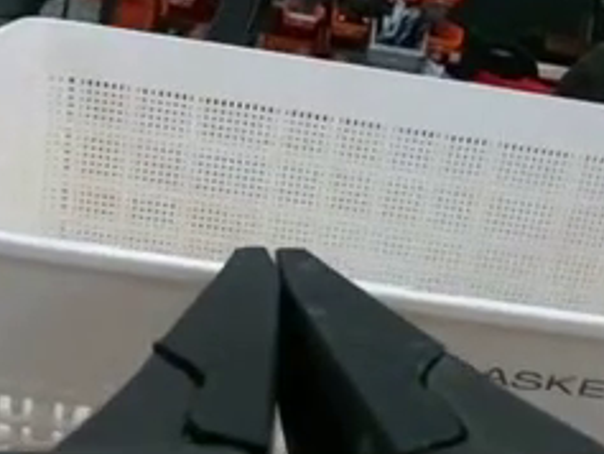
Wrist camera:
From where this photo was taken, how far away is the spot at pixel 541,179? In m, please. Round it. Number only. 0.42
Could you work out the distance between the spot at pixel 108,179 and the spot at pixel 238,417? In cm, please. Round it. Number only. 34
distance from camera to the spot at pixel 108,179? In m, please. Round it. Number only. 0.39
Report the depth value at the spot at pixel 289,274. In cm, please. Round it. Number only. 10
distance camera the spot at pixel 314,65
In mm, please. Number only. 392
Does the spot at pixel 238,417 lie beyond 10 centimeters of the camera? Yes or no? no
